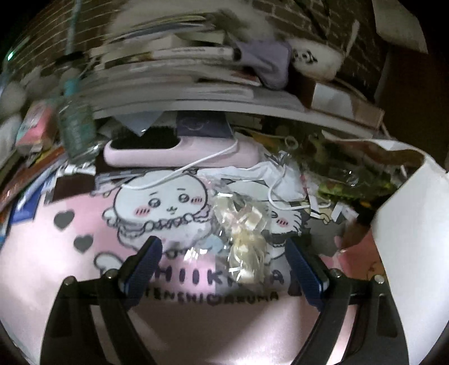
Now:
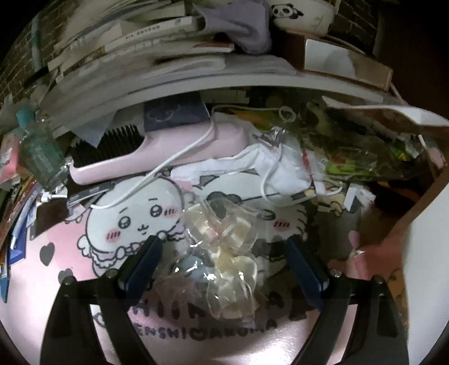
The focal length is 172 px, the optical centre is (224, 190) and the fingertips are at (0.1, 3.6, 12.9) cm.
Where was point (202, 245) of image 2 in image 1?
[224, 224]
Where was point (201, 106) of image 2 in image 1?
[225, 124]
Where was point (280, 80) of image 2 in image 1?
[291, 114]
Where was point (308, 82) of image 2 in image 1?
[312, 118]
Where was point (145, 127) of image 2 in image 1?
[177, 131]
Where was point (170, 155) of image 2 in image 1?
[200, 158]
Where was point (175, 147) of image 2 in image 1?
[205, 152]
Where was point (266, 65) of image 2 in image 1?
[282, 101]
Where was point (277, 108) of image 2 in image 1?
[284, 137]
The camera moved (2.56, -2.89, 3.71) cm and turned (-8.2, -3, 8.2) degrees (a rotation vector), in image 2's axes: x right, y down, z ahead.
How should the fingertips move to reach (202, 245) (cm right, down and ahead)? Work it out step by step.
Same point in image 1: (224, 224)
Lens distortion: small
With the camera's turn undone = (224, 224) rotated by (8.2, 3, -8.2) degrees = (236, 198)
Disparity in y = 198 − 245 = -47 px
Pixels from centre = 198 − 190 = 8 px
Depth = (focal length × move down − pixels from centre × move ahead) / disparity = (172 × (-2.89) − 8 × 3.71) / (-47) = (-497.08 − 29.68) / (-47) = -526.76 / (-47) = 11.2 cm
Right of the camera = (x − centre x) × depth / focal length = (202 − 224) × 11.2 / 172 = -1.4 cm
Down from the camera = (y − centre y) × depth / focal length = (245 − 190) × 11.2 / 172 = 3.6 cm
Offset = (right, down, depth) − fingertips = (-1.4, 3.6, 11.2) − (0.1, 3.6, 12.9) = (-1.5, 0.0, -1.7) cm
Would closing now pinch that exact spot? yes
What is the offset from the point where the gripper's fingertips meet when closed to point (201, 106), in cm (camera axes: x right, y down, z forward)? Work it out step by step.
Same point in image 1: (225, 124)
Lens distortion: too large to triangulate
Depth ≈ 18.2 cm
Right of the camera ≈ -2.7 cm
Down from the camera ≈ -9.7 cm
Offset = (right, down, depth) − fingertips = (-2.7, -9.7, 18.2) − (0.1, 3.6, 12.9) = (-2.8, -13.3, 5.3) cm
Would closing now pinch that exact spot? no
